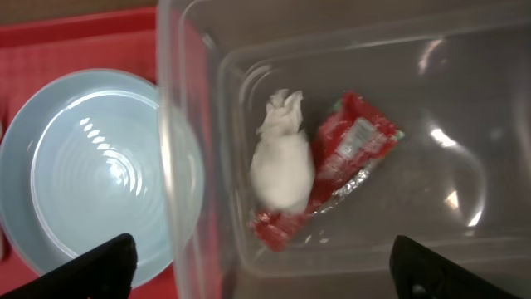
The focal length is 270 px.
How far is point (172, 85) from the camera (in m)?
0.134
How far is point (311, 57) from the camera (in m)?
0.221
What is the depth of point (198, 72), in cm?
17.0
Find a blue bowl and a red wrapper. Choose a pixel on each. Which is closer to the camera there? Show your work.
Blue bowl: pixel (81, 194), depth ~ 23.7 cm
Red wrapper: pixel (357, 138), depth ~ 20.6 cm
Depths: 20.6 < 23.7
Answer: red wrapper
